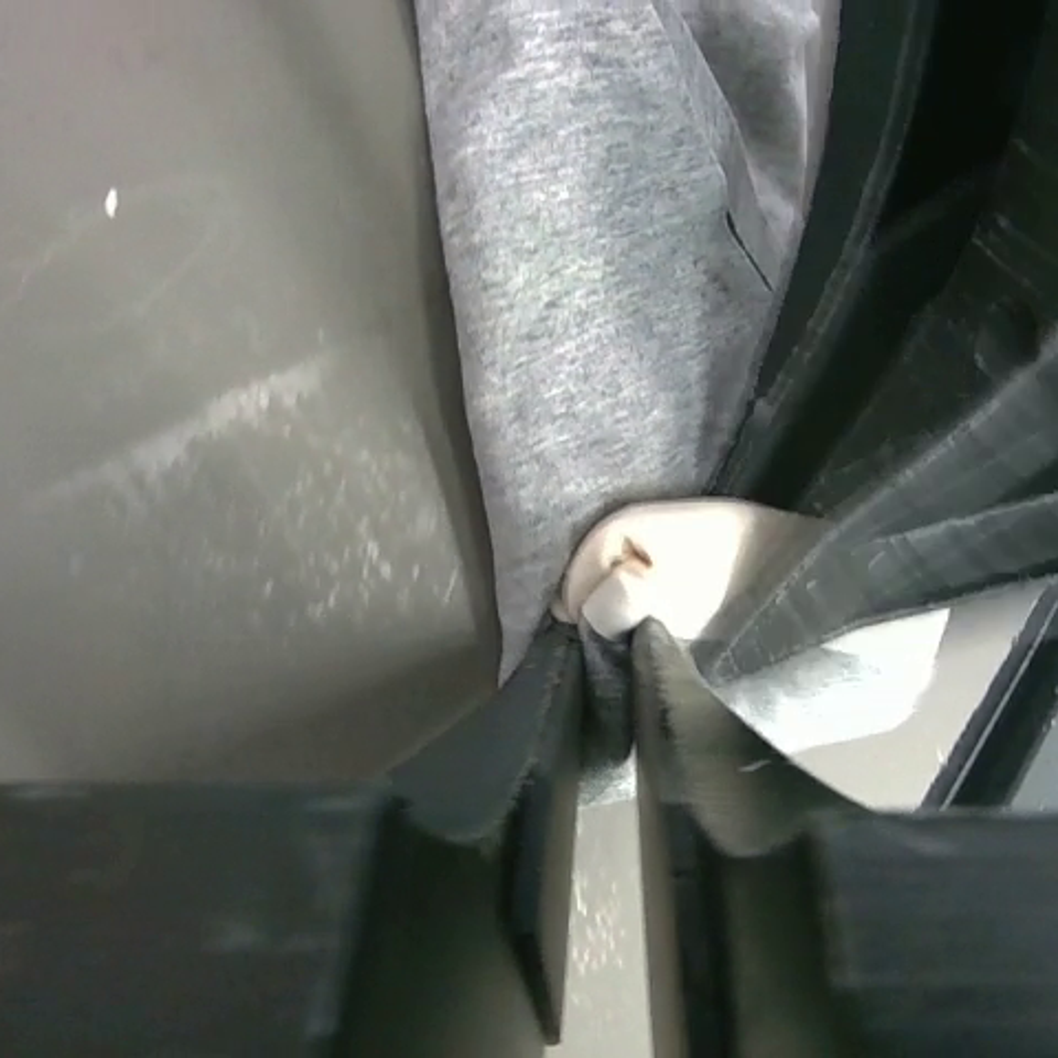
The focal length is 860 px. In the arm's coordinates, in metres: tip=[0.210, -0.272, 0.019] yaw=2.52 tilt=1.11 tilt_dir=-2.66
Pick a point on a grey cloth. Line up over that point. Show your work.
Grey cloth: pixel (618, 142)
Spot straight below the gripper: (567, 638)
Gap right in the picture ≈ -0.010 m, after correcting for the viewing angle (in raw pixels, the point is right of the landing spot)
Gap up in the picture ≈ 0.080 m
Picture right, in the arm's axes = (cos(yaw), sin(yaw)) = (cos(2.52), sin(2.52)) = (-0.813, 0.582)
Picture up, in the arm's axes = (-sin(yaw), cos(yaw)) = (-0.582, -0.813)
Move = gap right · picture right + gap up · picture up = -0.010 · (-0.813, 0.582) + 0.080 · (-0.582, -0.813) = (-0.038, -0.071) m
Target = tip + move = (0.210, -0.272) + (-0.038, -0.071) = (0.172, -0.343) m
Distance to move = √((-0.038)² + (-0.071)²) = 0.081 m
Already lined up (within 0.02 m)? 0.081 ≥ 0.02, so no
